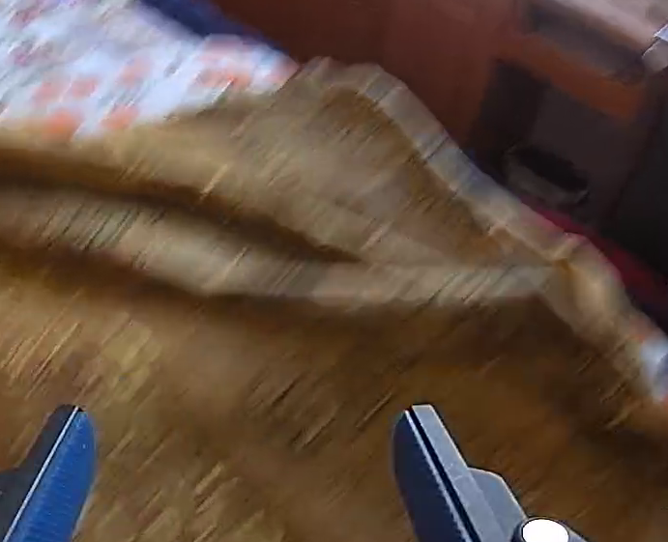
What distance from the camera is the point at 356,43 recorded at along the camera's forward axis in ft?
4.978

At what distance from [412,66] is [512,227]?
1.274 meters

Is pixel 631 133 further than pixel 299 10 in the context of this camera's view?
No

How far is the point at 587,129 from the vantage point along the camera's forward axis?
1428 millimetres

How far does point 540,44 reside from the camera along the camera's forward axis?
1.208m

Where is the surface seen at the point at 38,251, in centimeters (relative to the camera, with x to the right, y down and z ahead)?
(-11.4, -0.8, 21.2)

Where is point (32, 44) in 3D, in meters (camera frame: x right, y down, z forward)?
(-0.552, -0.431, 0.956)

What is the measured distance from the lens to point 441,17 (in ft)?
4.379

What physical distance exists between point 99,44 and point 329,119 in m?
0.866

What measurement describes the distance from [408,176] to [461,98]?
1.190m

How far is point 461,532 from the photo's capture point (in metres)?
0.077

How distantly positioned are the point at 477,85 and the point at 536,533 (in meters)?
1.405

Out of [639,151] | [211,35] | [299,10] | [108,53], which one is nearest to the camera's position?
[639,151]

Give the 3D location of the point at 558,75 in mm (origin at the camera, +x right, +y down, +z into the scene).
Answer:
(510, -426, 1213)

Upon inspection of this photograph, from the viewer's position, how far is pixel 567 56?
118.0cm

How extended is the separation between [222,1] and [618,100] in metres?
1.242

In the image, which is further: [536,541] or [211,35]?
[211,35]

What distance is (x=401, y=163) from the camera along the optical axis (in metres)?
0.302

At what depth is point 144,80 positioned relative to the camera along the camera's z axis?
921mm

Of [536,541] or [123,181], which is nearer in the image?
[536,541]

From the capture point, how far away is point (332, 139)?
1.025 feet

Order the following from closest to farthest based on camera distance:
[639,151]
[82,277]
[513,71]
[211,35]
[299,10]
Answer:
1. [82,277]
2. [639,151]
3. [211,35]
4. [513,71]
5. [299,10]

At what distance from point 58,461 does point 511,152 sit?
1587mm
